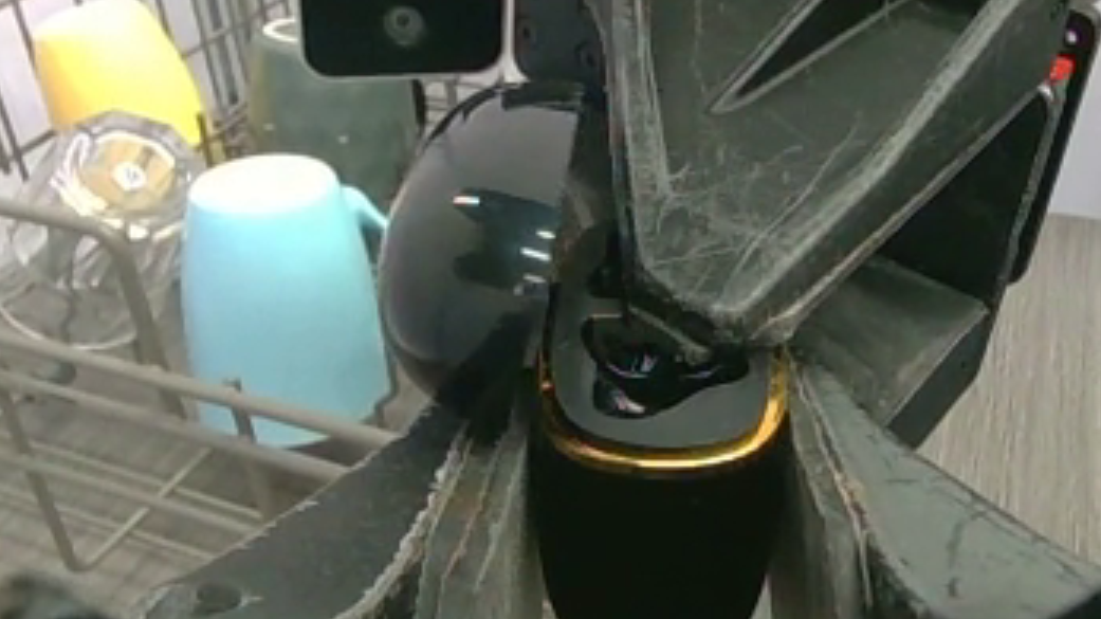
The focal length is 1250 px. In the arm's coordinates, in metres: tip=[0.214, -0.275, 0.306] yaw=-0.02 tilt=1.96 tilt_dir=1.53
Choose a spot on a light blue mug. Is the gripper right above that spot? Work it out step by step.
Light blue mug: at (277, 255)
Where the gripper would land: (657, 365)
Gap right in the picture ≈ -0.163 m
Gap up in the picture ≈ 0.305 m
Picture right, in the arm's axes = (cos(yaw), sin(yaw)) = (cos(-0.02), sin(-0.02)) = (1.000, -0.020)
Picture up, in the arm's axes = (-sin(yaw), cos(yaw)) = (0.020, 1.000)
Move = gap right × picture right + gap up × picture up = -0.163 × (1.000, -0.020) + 0.305 × (0.020, 1.000) = (-0.157, 0.308) m
Target = tip + move = (0.214, -0.275) + (-0.157, 0.308) = (0.057, 0.033) m
Length of the move = √((-0.157)² + 0.308²) = 0.346 m
Lined up (within 0.02 m)? 0.346 ≥ 0.02, so no
